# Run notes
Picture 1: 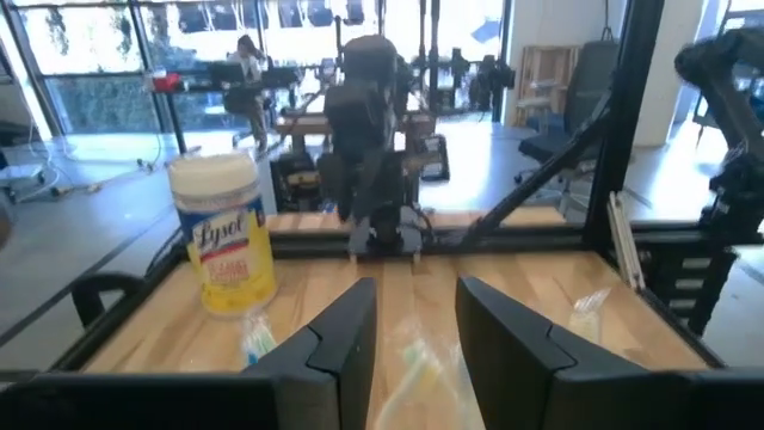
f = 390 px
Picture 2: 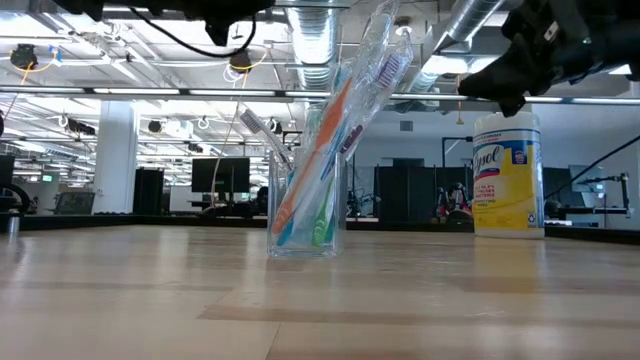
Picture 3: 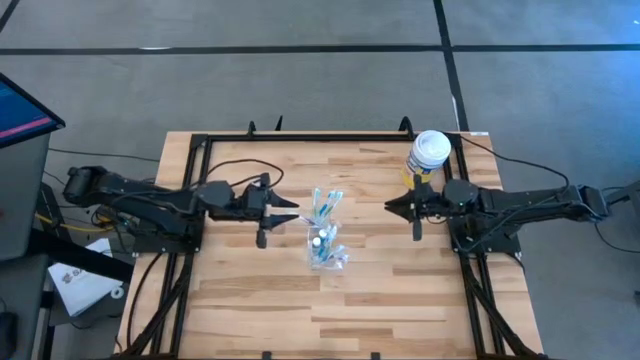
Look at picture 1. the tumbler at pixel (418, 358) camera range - 0.458 m
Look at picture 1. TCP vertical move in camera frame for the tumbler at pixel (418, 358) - down
